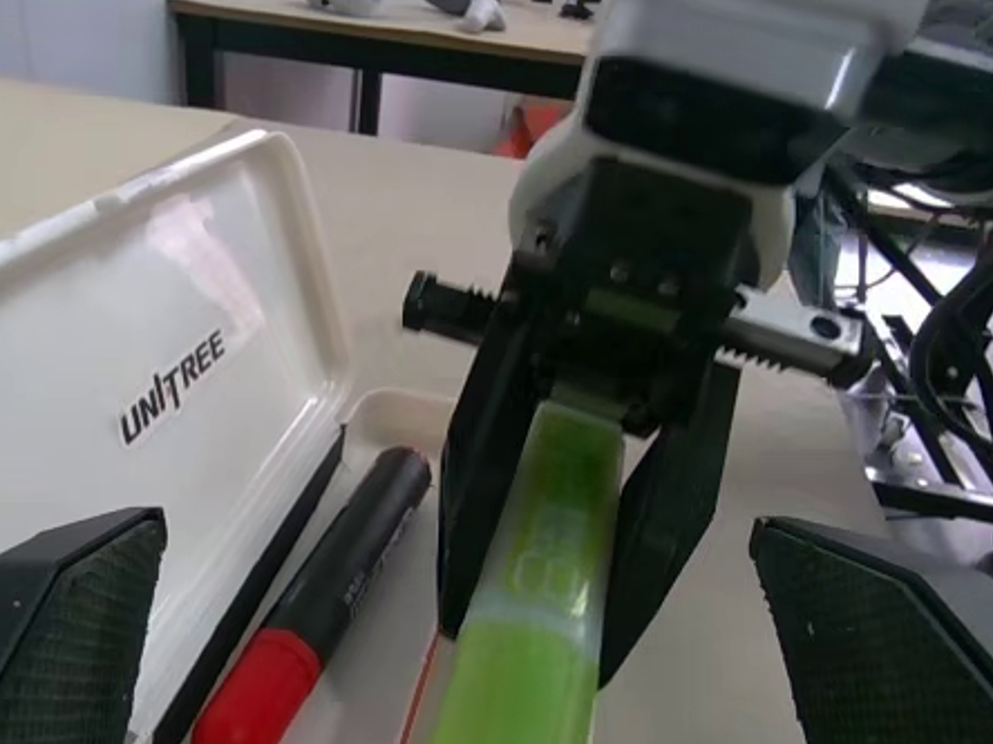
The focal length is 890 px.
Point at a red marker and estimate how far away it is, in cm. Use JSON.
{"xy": [251, 709], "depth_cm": 19.6}
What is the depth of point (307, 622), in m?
0.22
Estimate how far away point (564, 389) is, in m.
0.19
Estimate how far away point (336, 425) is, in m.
0.31
